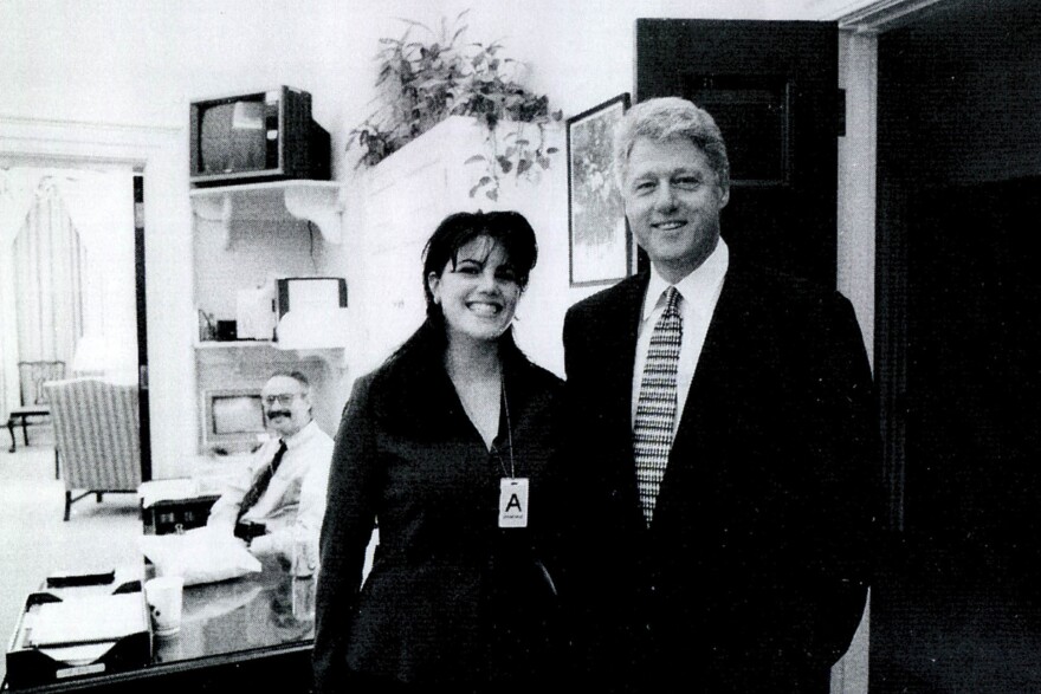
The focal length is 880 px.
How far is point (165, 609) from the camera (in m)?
1.870
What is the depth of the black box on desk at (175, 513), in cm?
340.3
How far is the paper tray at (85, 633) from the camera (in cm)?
168.5
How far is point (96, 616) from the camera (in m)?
1.813
